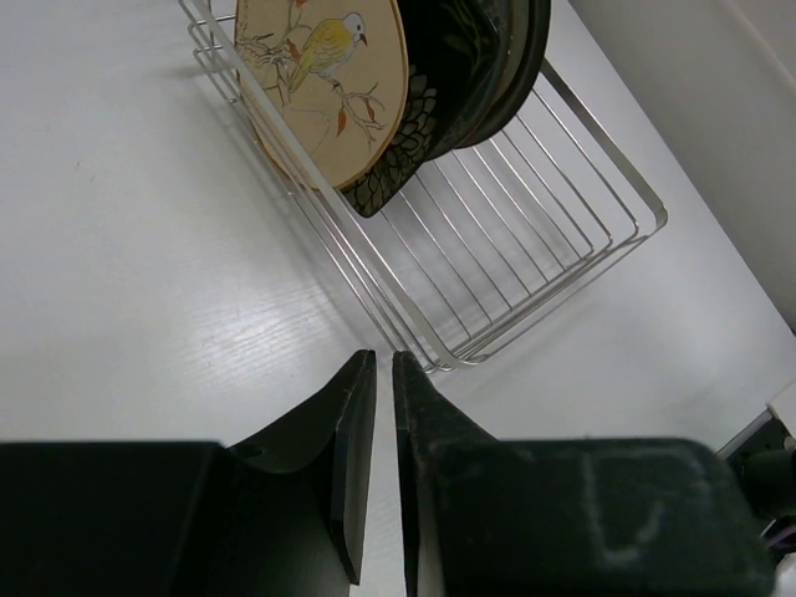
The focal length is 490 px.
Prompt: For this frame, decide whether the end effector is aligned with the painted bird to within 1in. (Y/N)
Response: N

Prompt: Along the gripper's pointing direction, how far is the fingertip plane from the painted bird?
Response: 11.9in

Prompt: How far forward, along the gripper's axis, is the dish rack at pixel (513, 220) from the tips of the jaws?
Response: 13.2in

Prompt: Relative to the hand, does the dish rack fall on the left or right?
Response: right

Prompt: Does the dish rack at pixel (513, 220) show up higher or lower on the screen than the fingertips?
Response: higher

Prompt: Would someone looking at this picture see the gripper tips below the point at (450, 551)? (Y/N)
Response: N

